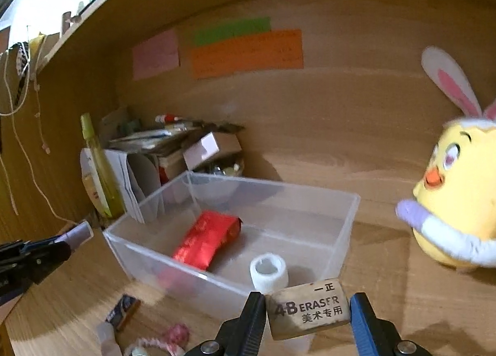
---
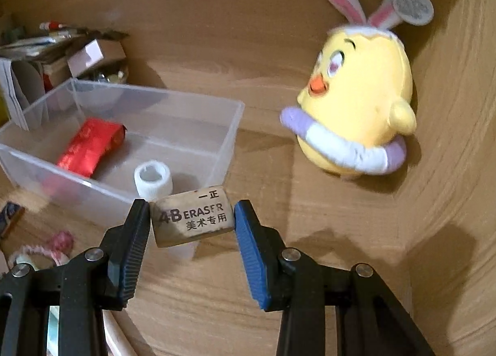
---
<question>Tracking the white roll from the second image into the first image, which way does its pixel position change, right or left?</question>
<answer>right</answer>
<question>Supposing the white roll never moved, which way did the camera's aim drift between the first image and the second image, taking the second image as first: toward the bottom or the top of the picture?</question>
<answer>the top</answer>
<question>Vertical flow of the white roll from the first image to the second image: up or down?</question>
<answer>up</answer>
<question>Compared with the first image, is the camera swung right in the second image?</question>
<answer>yes</answer>
